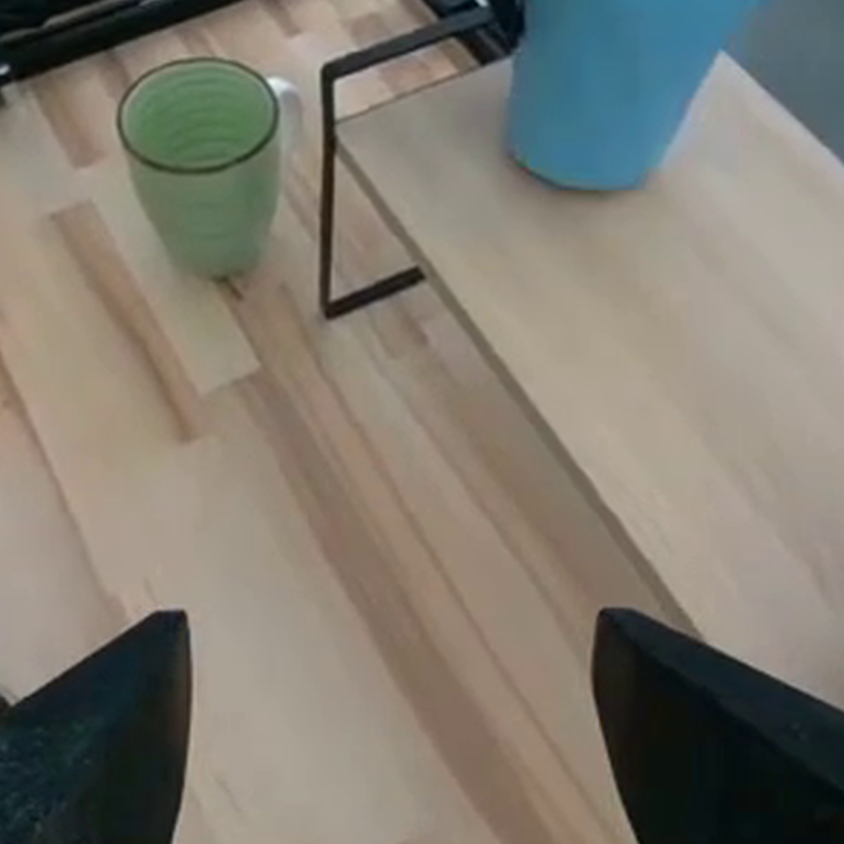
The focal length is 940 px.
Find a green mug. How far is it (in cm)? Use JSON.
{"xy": [211, 116], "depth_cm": 53.8}
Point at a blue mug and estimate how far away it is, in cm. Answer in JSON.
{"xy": [632, 18], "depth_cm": 33.0}
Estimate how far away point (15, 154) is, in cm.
64.2
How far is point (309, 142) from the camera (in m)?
0.64
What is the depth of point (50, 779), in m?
0.07
